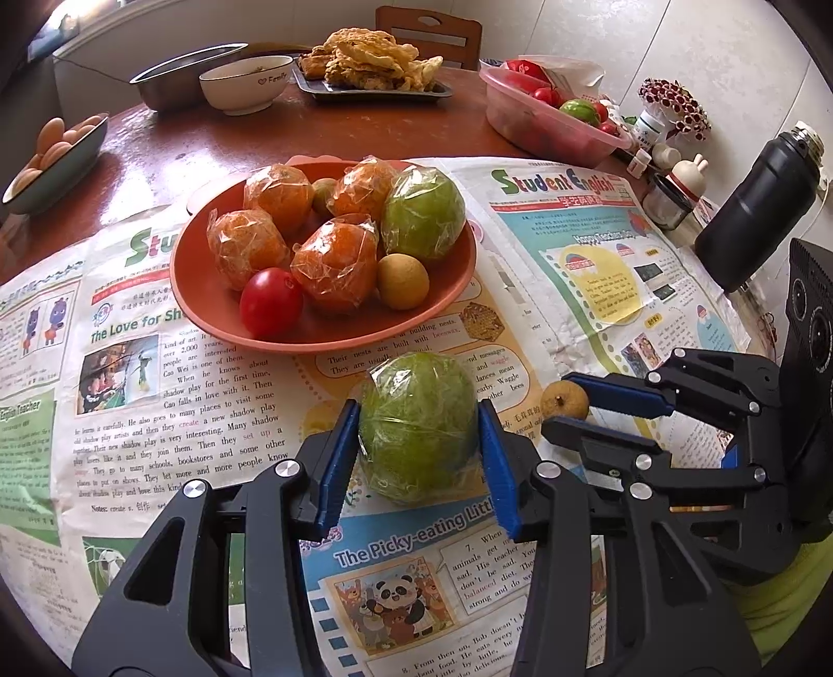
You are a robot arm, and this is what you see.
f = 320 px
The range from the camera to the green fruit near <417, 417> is 3.8 in.
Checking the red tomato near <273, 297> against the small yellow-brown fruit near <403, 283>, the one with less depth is the red tomato.
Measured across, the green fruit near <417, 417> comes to 1.6 in.
